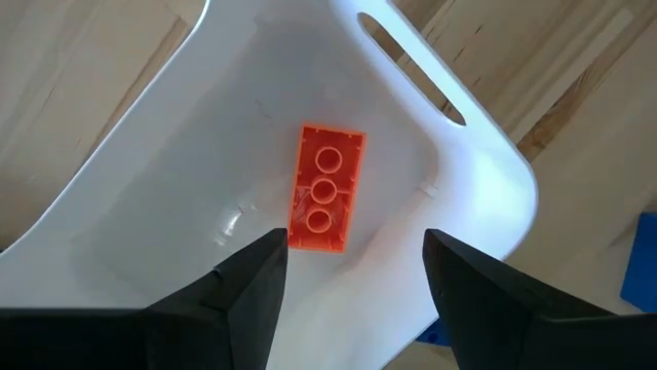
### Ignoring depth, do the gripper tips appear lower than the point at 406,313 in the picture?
No.

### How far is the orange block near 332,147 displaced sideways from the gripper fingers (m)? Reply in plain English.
The off-center distance of the orange block near 332,147 from the gripper centerline is 0.010 meters to the left.

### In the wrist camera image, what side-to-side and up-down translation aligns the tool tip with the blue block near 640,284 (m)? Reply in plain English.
The in-plane displacement between the gripper axis and the blue block near 640,284 amounts to 0.194 meters to the right and 0.079 meters down.

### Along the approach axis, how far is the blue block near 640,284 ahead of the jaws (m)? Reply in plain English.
The approach depth from the fingertips to the blue block near 640,284 is about 0.087 meters.

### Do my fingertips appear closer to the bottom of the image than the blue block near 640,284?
No.

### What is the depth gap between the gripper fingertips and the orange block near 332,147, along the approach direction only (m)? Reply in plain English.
Only counting the approach direction, the orange block near 332,147 is forward of the fingertip plane by 0.061 meters.

